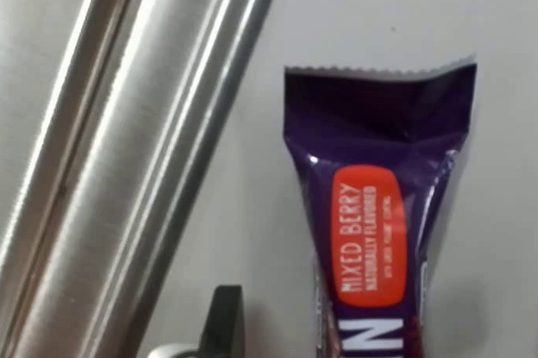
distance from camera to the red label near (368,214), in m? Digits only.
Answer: 0.146
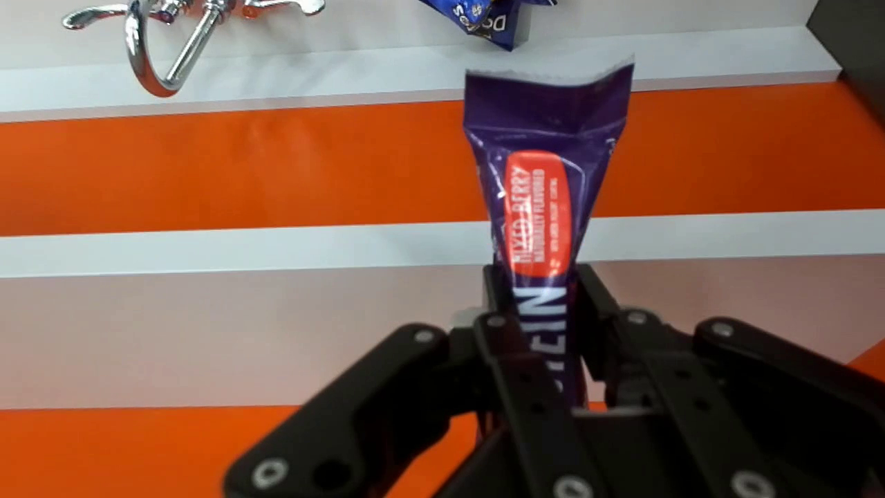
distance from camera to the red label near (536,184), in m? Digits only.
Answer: 0.150
